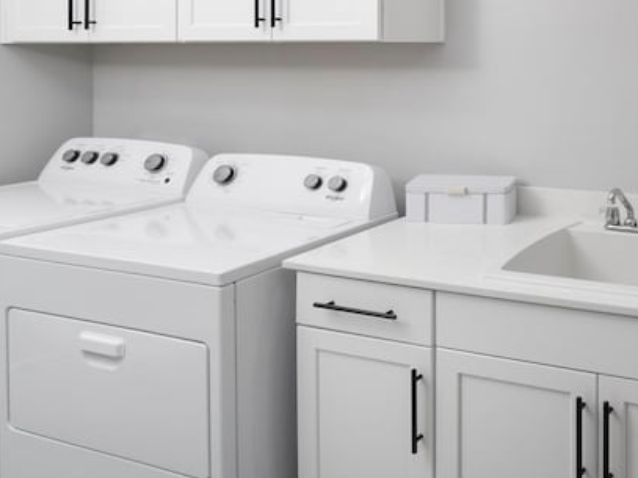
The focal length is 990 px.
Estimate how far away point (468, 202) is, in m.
2.586
